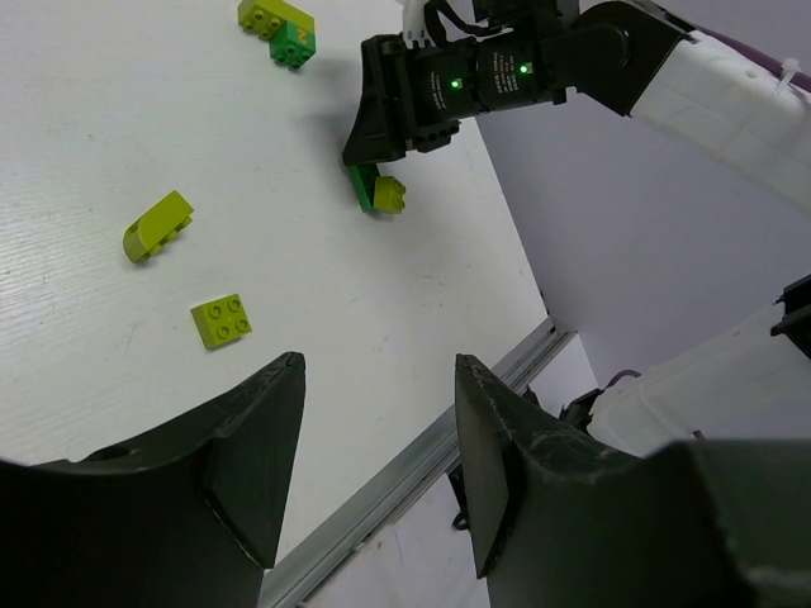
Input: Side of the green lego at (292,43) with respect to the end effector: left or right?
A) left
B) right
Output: A
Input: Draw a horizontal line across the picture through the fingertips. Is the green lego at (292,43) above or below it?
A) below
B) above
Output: B
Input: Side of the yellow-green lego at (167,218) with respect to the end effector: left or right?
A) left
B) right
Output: A
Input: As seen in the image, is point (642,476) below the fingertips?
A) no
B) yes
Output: B
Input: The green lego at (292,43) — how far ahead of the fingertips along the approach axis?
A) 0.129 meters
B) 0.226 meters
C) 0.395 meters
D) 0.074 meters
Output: C
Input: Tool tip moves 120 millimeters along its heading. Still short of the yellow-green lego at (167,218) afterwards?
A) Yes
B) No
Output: A
